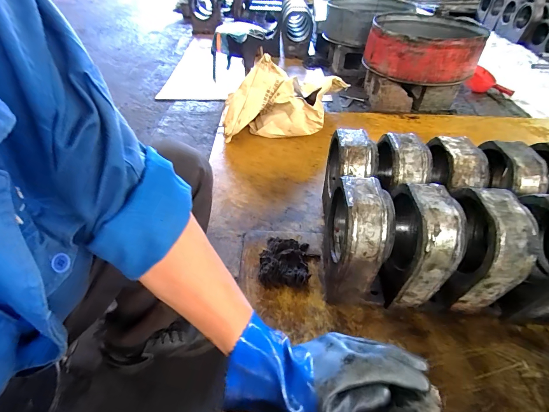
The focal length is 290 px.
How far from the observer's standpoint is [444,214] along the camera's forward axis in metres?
0.612

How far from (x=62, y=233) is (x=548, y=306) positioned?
0.958 metres

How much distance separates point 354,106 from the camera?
182.8 centimetres

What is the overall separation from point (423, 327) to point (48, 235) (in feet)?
2.692

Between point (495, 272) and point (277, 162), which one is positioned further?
point (277, 162)

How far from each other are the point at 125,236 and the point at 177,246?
53mm

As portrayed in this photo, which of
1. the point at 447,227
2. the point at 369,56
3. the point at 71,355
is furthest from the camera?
the point at 369,56

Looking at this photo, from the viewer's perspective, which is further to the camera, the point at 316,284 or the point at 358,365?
the point at 316,284

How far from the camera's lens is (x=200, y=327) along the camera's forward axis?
341mm

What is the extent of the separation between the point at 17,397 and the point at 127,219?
1.590 feet

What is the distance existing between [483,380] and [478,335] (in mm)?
112

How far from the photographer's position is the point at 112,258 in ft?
0.983

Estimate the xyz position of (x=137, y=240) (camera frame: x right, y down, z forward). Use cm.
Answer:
(-13.4, 3.3, 28.7)

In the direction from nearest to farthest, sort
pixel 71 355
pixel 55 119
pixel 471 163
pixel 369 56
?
pixel 55 119 < pixel 71 355 < pixel 471 163 < pixel 369 56

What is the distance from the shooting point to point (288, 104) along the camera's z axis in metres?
1.356

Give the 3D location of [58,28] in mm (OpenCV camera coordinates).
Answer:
(-173, -142, 234)

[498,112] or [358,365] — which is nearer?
[358,365]

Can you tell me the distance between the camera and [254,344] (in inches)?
13.26

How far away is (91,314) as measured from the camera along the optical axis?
0.450 m

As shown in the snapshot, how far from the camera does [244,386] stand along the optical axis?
0.339 metres

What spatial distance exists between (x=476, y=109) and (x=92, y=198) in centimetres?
215.7

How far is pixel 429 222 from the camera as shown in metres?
0.605

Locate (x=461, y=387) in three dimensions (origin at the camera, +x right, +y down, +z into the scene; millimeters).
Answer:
(422, 409, 659)
